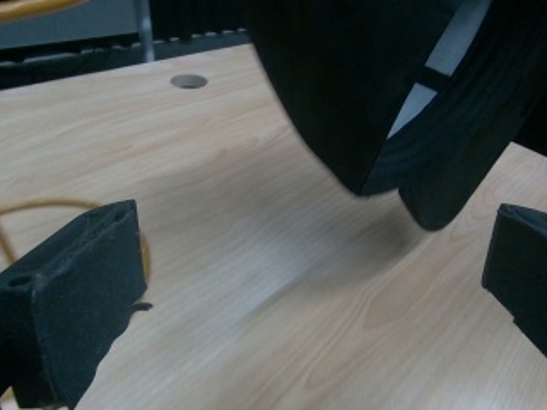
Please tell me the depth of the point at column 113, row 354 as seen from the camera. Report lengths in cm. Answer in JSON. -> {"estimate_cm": 21.2}
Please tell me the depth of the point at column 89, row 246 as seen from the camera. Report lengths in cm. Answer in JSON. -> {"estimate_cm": 7.0}
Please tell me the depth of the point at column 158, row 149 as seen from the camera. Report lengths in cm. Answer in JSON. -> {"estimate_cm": 37.6}
